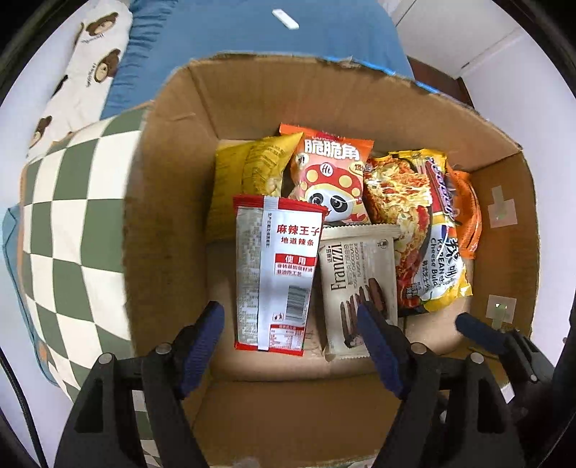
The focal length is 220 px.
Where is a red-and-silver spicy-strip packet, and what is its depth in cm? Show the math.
Position in the image: (275, 273)
Endpoints: (236, 271), (313, 279)
Size in the image = √((313 - 236)² + (279 - 271)²) = 77 px
Actual size ≈ 5.3 cm
Depth = focal length · actual size / size in the image = 220 · 5.3 / 77 = 15.1 cm
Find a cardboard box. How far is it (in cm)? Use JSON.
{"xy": [172, 216], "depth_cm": 12.2}
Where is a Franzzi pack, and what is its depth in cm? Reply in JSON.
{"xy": [359, 287], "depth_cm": 16.3}
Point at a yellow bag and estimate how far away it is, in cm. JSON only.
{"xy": [252, 172], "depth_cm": 14.4}
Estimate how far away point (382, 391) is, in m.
0.153
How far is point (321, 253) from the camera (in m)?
0.166
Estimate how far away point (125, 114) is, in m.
0.170
